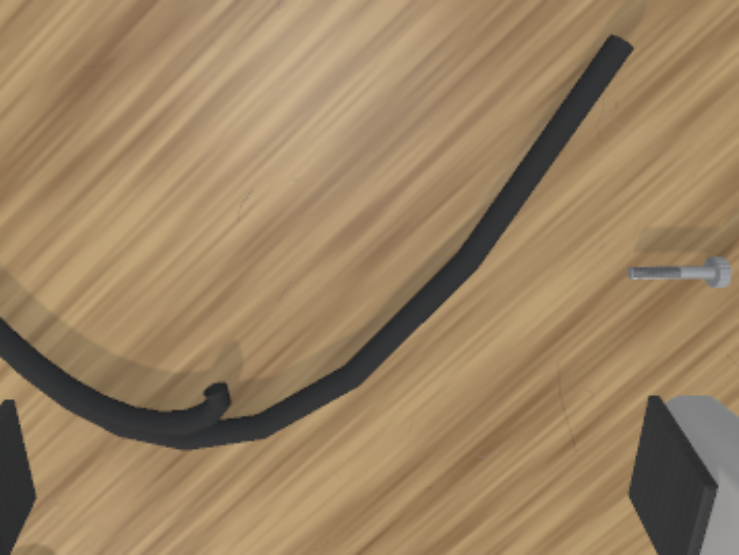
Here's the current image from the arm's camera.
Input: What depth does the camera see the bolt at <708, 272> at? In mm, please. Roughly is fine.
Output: 172 millimeters.
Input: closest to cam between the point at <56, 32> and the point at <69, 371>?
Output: Pretty sure it's the point at <56, 32>.
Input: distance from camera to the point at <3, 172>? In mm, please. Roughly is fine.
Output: Roughly 154 millimeters.
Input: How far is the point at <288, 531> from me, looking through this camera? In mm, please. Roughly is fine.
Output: 190 millimeters.
